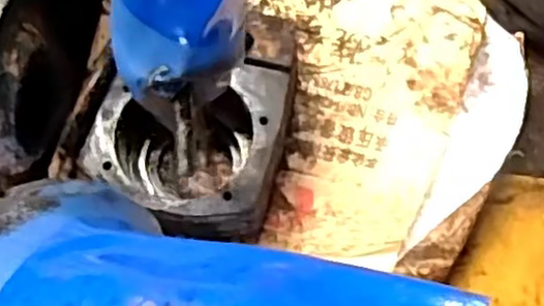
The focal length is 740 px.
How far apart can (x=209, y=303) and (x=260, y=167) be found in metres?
0.46

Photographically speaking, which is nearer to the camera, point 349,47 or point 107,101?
point 107,101

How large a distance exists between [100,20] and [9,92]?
0.566 feet

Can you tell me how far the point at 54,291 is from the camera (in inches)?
7.33

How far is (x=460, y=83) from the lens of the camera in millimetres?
698

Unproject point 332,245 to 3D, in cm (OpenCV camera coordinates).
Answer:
(5.4, 8.2, 65.7)

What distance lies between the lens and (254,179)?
0.62 meters

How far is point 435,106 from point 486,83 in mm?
67

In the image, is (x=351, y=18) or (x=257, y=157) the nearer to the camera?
(x=257, y=157)

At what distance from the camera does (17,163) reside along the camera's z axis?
0.60 m

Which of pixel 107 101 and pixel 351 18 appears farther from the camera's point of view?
pixel 351 18

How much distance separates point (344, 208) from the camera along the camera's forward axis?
670 millimetres

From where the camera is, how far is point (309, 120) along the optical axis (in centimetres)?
71.0

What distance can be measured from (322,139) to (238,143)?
8.0 centimetres

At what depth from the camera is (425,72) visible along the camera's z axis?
707 mm

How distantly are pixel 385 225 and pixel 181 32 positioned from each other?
312 millimetres

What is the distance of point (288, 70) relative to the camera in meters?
0.65

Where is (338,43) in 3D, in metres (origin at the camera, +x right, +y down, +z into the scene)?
(0.066, -0.108, 0.724)

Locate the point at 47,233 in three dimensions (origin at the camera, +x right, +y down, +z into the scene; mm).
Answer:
(-62, 22, 209)

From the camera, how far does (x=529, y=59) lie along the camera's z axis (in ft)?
2.39
